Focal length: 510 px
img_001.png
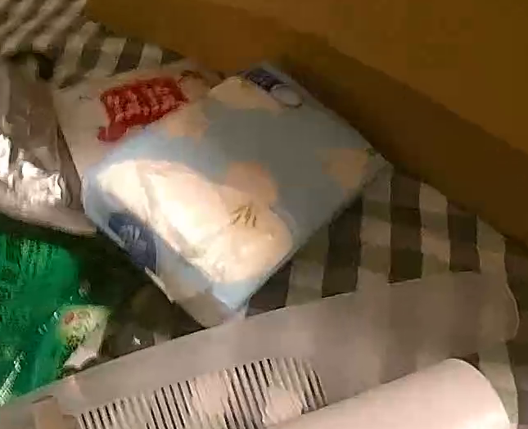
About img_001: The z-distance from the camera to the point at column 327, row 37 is 131 mm.
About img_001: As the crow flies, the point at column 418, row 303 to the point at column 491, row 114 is 56 mm.
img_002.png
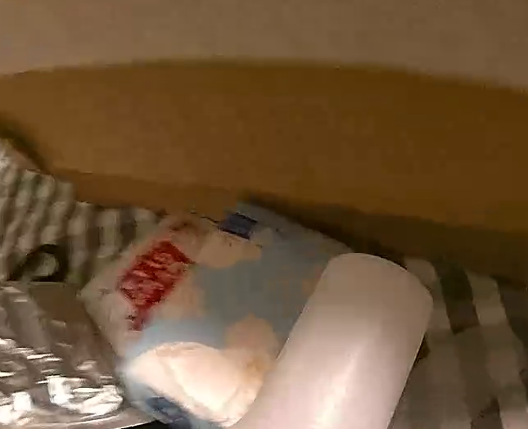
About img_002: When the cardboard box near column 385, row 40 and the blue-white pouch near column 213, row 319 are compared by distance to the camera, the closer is the cardboard box.
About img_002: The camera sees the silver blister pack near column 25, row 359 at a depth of 150 mm.
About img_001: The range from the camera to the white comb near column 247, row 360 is 123 mm.
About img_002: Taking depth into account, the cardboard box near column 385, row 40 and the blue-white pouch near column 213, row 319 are 94 mm apart.
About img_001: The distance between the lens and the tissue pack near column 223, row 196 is 123 mm.
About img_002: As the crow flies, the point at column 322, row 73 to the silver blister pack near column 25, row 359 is 127 mm.
